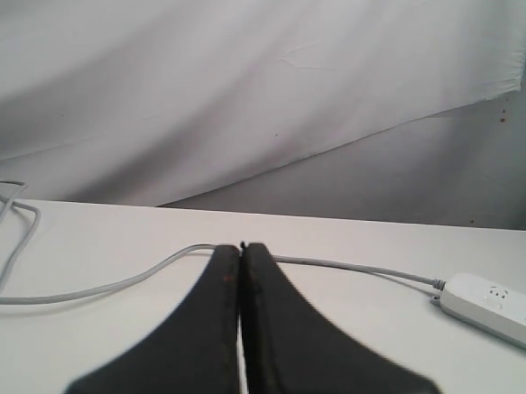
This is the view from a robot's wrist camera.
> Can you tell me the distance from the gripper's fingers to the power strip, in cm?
44.1cm.
